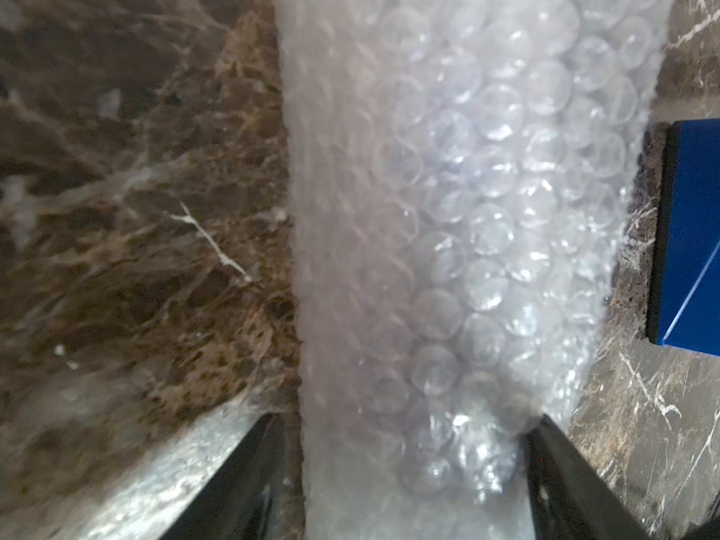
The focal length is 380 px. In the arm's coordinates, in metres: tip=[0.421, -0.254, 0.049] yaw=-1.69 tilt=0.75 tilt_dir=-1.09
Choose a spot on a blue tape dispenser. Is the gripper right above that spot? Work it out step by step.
Blue tape dispenser: at (719, 231)
Where the gripper would land: (401, 435)
Gap right in the image ≈ 0.258 m
Gap up in the image ≈ 0.029 m
Image right, in the arm's axes = (cos(yaw), sin(yaw)) = (cos(-1.69), sin(-1.69)) = (-0.119, -0.993)
Image up, in the arm's axes = (-sin(yaw), cos(yaw)) = (0.993, -0.119)
Move = gap right × image right + gap up × image up = 0.258 × (-0.119, -0.993) + 0.029 × (0.993, -0.119) = (-0.002, -0.260) m
Goal = tip + move = (0.421, -0.254) + (-0.002, -0.260) = (0.419, -0.514) m
Distance to move = √((-0.002)² + (-0.260)²) = 0.260 m
Lined up (within 0.02 m)? 0.260 ≥ 0.02, so no
